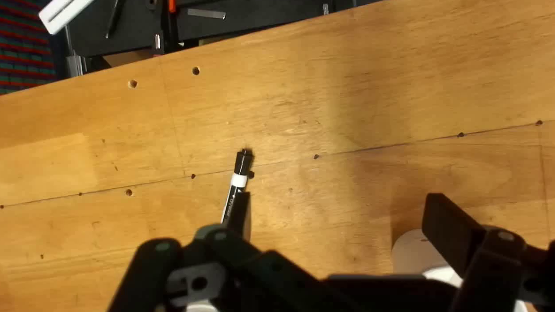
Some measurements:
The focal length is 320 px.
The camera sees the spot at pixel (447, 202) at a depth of 142 millimetres.
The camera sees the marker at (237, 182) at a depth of 357 millimetres.
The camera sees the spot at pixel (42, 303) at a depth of 454 millimetres.
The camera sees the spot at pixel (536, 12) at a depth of 298 millimetres.
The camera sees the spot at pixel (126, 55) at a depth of 552 millimetres.
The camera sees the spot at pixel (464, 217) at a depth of 130 millimetres.
